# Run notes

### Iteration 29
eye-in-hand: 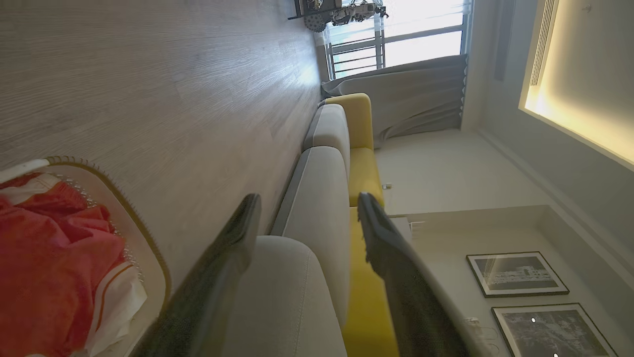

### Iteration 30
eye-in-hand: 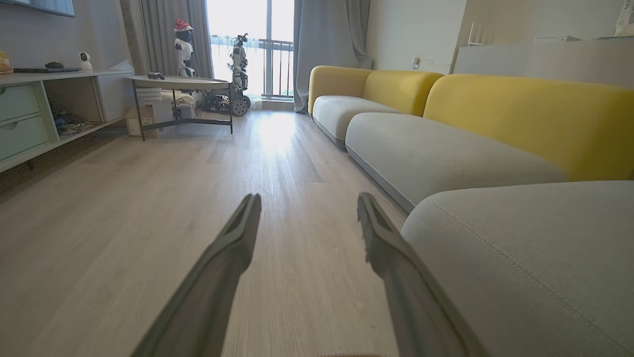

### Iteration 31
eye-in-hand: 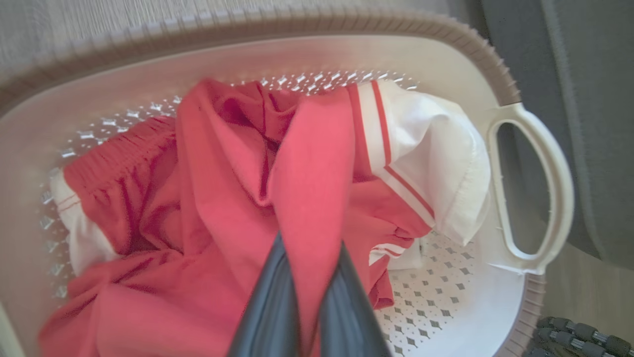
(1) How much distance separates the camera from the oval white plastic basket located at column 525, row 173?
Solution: 0.31 m.
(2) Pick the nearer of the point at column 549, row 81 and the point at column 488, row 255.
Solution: The point at column 488, row 255.
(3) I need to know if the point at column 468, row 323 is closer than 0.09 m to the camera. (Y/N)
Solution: N.
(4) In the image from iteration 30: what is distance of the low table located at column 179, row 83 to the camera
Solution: 1.81 m.
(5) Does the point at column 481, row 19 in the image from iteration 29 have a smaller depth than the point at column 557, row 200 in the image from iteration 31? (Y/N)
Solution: N.
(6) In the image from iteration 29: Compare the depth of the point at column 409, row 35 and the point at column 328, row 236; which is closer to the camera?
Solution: The point at column 328, row 236.
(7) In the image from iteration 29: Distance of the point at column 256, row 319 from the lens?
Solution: 0.51 m.
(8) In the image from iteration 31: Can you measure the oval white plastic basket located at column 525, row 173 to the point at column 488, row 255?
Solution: 0.20 m.
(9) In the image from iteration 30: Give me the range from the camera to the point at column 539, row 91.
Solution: 1.07 m.
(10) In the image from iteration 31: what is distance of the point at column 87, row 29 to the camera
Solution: 0.21 m.
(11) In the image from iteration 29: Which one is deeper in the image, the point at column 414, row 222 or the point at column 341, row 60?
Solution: The point at column 341, row 60.
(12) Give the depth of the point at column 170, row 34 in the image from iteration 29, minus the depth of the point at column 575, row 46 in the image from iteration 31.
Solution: 0.46 m.
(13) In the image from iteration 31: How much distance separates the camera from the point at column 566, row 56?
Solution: 0.21 m.
